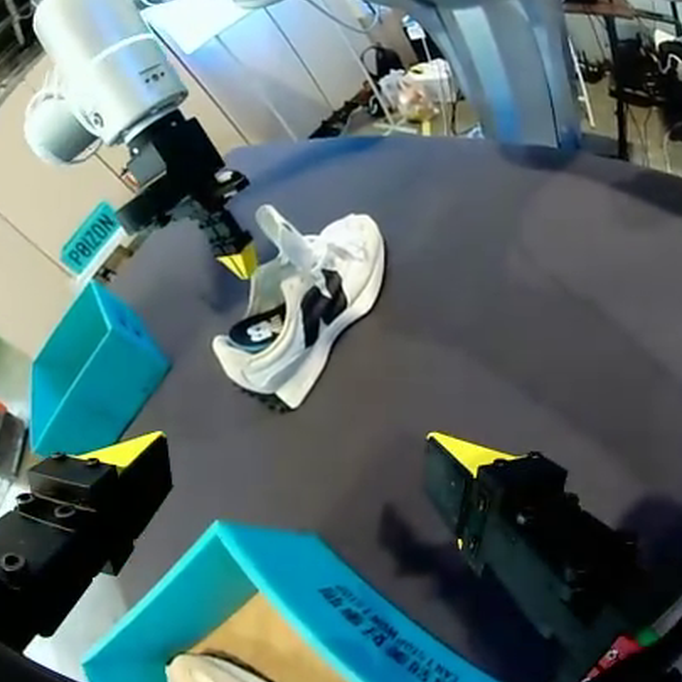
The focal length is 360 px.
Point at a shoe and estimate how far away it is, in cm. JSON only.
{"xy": [322, 283], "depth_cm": 42.5}
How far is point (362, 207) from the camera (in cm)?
58.9
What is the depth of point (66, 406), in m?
0.501
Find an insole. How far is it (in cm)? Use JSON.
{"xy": [255, 334], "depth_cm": 40.9}
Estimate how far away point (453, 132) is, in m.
1.876
